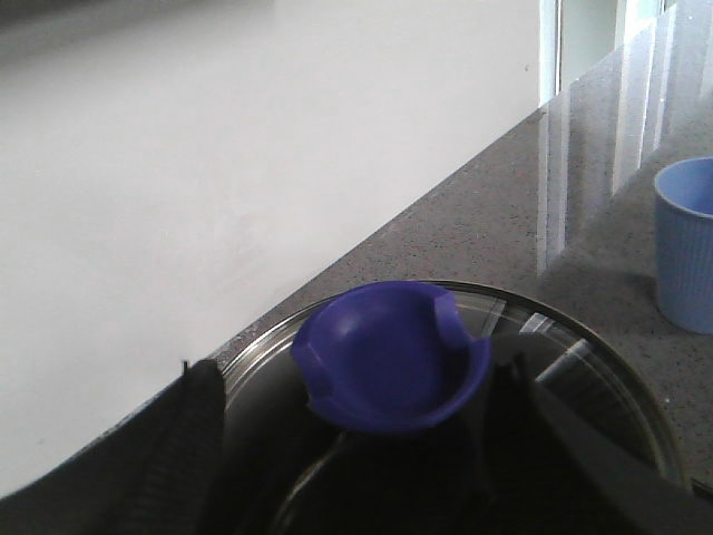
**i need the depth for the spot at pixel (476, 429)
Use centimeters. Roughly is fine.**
19

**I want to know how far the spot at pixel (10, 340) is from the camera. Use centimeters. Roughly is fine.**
34

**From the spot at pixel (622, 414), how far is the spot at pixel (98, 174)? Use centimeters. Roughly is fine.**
32

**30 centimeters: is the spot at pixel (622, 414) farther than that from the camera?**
no

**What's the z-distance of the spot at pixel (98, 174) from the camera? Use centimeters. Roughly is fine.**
35

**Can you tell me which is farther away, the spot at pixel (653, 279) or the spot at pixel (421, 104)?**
spot at pixel (421, 104)

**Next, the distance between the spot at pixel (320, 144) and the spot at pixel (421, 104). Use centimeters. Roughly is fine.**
14

